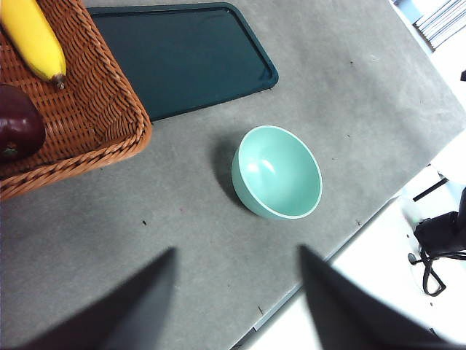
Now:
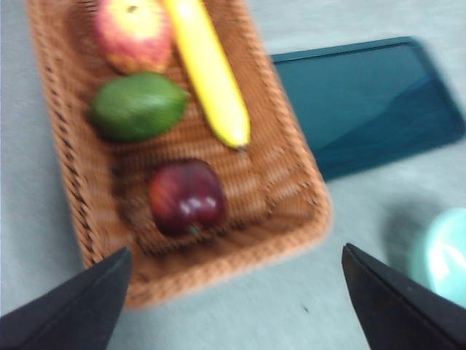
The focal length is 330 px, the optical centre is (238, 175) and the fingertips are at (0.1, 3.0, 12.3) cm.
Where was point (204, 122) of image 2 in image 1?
[21, 61]
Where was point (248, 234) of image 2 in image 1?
[73, 157]
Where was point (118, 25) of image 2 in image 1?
out of view
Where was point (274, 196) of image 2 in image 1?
[99, 126]
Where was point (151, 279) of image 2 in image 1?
out of view
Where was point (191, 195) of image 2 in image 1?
[0, 114]
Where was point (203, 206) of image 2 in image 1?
[14, 125]
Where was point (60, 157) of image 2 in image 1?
out of view
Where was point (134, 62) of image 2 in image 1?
out of view
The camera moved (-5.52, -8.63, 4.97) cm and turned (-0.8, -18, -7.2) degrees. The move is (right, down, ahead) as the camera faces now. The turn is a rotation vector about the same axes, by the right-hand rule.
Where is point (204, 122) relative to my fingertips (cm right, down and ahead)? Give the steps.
Match in image 1: (21, 61)
Lens distortion: small
Corrected for the turn = (21, 61) rotated by (0.8, 18, 7.2) degrees = (160, 54)
Parallax in y = 54 - 122 = -68 px
Pixels from centre = 54 - 175 = -121 px
Depth = (focal length × move down - pixels from centre × move ahead) / parallax = (330 × (-8.63) - (-121) × 4.97) / (-68) = (-2847.9 - (-601.37)) / (-68) = -2246.53 / (-68) = 33.0 cm
Right of the camera = (x - centre x) × depth / focal length = (204 - 238) × 33.0 / 330 = -3.4 cm
Down from the camera = (y - centre y) × depth / focal length = (122 - 175) × 33.0 / 330 = -5.3 cm
Offset = (right, down, depth) - fingertips = (-3.4, -5.3, 33.0) - (0.1, 3.0, 12.3) = (-3.5, -8.3, 20.7) cm
Between the fingers? no
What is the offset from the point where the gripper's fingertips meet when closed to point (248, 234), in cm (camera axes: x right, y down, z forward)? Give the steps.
Match in image 1: (73, 157)
Lens distortion: small
Corrected for the turn = (73, 157) rotated by (0.8, 18, 7.2) degrees = (191, 142)
Parallax in y = 142 - 234 = -92 px
Pixels from centre = 142 - 175 = -33 px
Depth = (focal length × move down - pixels from centre × move ahead) / parallax = (330 × (-8.63) - (-33) × 4.97) / (-92) = (-2847.9 - (-164.01)) / (-92) = -2683.89 / (-92) = 29.2 cm
Right of the camera = (x - centre x) × depth / focal length = (248 - 238) × 29.2 / 330 = 0.9 cm
Down from the camera = (y - centre y) × depth / focal length = (234 - 175) × 29.2 / 330 = 5.2 cm
Offset = (right, down, depth) - fingertips = (0.9, 5.2, 29.2) - (0.1, 3.0, 12.3) = (0.8, 2.2, 16.9) cm
Between the fingers? no
